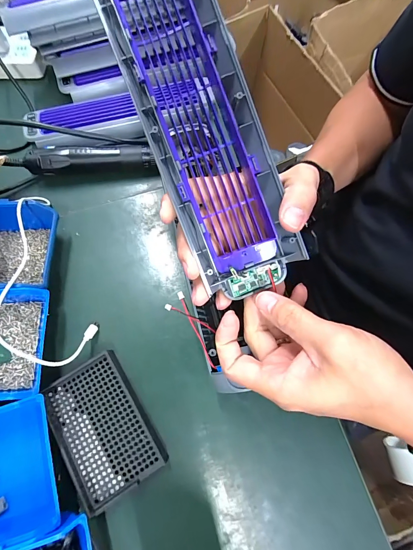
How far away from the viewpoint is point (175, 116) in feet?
0.761

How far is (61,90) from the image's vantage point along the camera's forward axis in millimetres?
434

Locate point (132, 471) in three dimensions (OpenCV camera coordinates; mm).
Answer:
(-81, 205, 303)

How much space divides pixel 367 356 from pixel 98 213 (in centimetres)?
36.0

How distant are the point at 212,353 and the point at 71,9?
19.87 inches

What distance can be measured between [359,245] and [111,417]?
365 mm

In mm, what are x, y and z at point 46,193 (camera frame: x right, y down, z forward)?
(-243, -124, 404)

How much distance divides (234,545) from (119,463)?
0.462ft

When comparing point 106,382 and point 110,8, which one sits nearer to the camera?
point 110,8

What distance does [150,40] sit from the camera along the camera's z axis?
0.716 feet

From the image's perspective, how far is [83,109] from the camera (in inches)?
16.87

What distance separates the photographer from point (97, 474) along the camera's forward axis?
0.301 metres

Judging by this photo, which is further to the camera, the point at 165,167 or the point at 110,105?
the point at 110,105

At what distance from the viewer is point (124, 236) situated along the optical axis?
386 mm

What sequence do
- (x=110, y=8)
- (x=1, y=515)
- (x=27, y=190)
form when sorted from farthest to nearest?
1. (x=27, y=190)
2. (x=1, y=515)
3. (x=110, y=8)

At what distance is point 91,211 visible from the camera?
15.71 inches

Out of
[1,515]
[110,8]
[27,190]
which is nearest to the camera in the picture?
[110,8]

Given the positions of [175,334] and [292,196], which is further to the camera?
[175,334]

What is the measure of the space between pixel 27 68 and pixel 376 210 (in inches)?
23.32

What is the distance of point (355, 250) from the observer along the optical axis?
1.256ft

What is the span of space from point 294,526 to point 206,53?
45.0 cm

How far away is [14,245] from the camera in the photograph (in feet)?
1.202

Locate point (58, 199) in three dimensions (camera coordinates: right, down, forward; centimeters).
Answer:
(-22.5, -11.5, 40.4)
